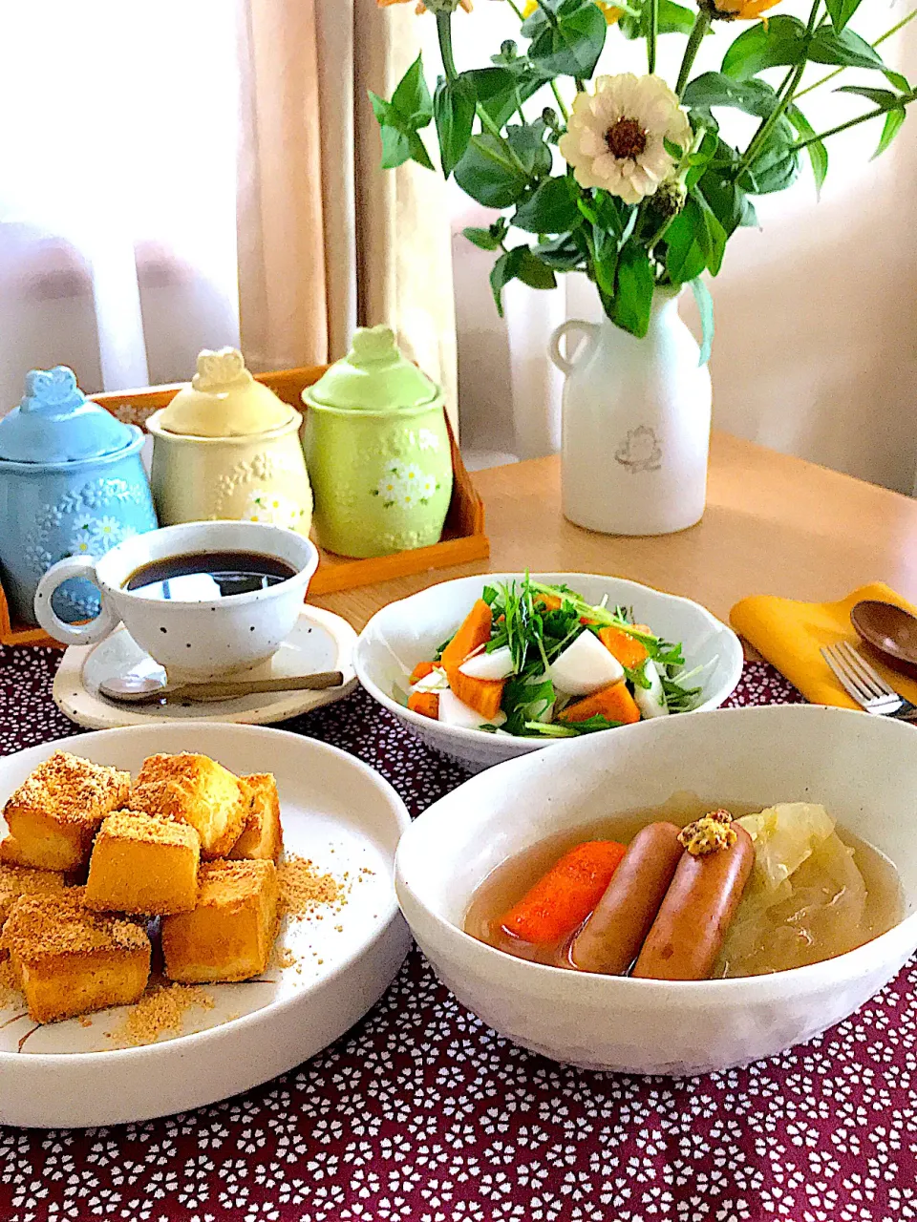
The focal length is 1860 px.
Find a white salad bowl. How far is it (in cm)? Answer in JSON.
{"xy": [454, 602], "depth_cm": 88.9}
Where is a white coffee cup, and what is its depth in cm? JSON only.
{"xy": [187, 622], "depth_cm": 82.3}
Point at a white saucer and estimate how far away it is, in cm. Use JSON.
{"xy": [260, 709], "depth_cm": 83.9}
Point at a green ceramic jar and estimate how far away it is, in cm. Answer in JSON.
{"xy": [378, 451], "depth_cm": 99.8}
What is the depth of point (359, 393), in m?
1.000
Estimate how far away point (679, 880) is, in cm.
65.5
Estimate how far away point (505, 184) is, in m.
0.977
